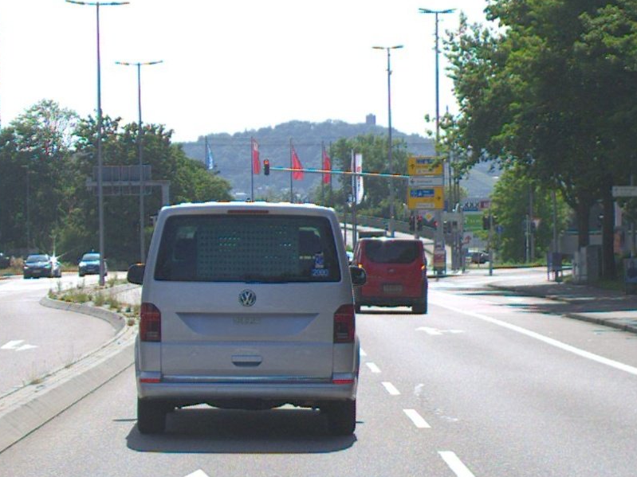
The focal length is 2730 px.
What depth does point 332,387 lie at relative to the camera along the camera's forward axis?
2164 centimetres

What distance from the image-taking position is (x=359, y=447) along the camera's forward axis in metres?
22.1

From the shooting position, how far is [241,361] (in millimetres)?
21568

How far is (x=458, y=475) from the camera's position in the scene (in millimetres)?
19463

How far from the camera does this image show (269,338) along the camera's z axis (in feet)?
71.4

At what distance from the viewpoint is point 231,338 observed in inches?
843
